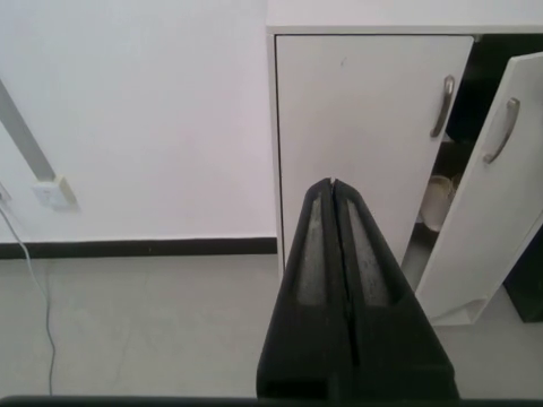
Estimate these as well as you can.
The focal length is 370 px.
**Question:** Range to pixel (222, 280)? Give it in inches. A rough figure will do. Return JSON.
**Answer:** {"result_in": 41}

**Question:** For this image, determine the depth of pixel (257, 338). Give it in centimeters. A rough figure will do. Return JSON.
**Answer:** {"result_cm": 91}

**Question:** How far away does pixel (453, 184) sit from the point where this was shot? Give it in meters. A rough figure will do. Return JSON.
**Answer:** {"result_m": 0.74}

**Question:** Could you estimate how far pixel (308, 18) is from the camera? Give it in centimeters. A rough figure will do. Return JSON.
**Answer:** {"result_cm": 41}

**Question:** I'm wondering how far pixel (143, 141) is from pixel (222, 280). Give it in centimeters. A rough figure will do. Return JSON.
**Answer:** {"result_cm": 42}

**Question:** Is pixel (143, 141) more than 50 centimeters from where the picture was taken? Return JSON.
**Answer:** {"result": true}

